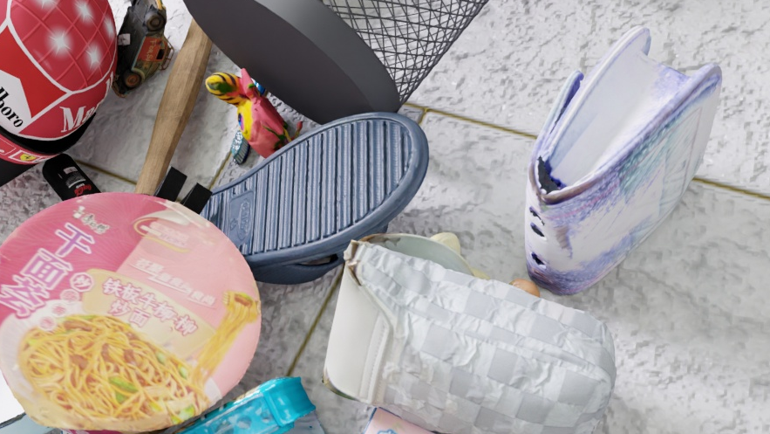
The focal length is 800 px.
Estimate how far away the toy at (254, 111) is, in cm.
66.1
